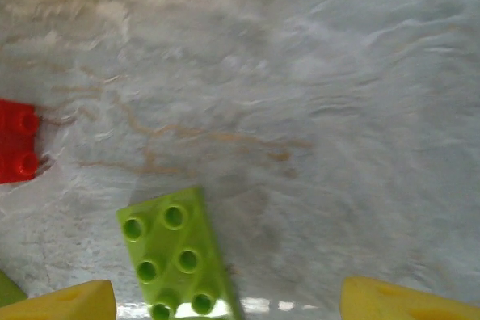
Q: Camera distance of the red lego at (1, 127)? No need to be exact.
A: 11cm
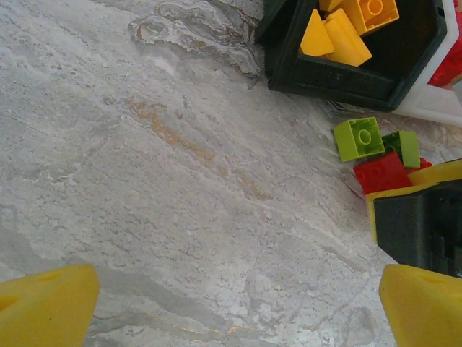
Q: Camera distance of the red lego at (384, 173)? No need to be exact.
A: 23cm
